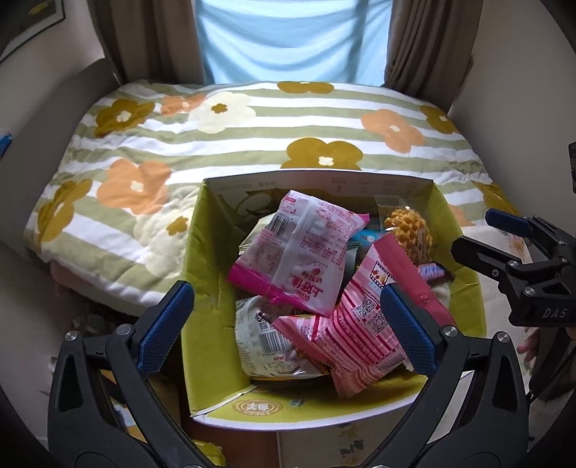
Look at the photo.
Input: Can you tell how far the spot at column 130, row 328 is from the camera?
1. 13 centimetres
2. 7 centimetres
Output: 2. 7 centimetres
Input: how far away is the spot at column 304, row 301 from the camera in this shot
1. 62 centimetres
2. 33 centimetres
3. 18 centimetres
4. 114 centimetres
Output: 3. 18 centimetres
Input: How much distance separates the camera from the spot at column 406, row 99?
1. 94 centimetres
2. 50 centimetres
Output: 1. 94 centimetres
